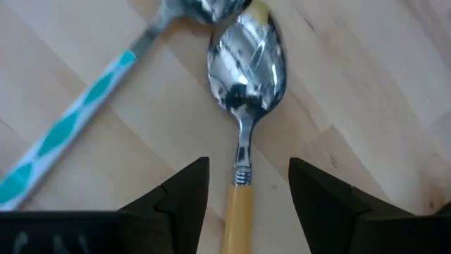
Side offset from my fingertips to the striped handle at (27, 173)? (in inches)

Roughly 4.6 inches to the left for the striped handle at (27, 173).

If we only count the gripper's forward direction, how far is the striped handle at (27, 173) from the fingertips? (in inches)

The striped handle at (27, 173): 0.3 inches.

How far is the striped handle at (27, 173) displaced vertically from the end effector's aim, in the end effector frame? (in inches)

Looks like 0.3 inches down.

